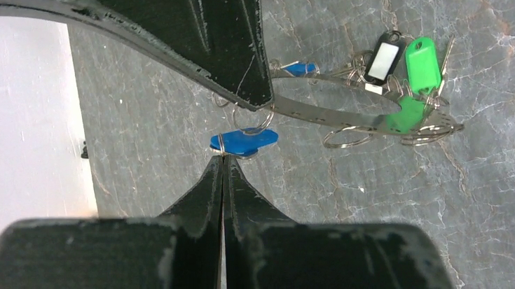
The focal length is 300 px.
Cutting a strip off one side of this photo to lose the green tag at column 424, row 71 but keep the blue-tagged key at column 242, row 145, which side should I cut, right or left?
right
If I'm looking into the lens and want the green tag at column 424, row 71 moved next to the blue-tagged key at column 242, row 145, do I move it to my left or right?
right
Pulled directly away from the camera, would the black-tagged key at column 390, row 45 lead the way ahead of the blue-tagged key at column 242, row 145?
yes
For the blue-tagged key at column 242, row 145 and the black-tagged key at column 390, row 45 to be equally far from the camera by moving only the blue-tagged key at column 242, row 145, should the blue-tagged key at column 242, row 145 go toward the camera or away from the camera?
away from the camera
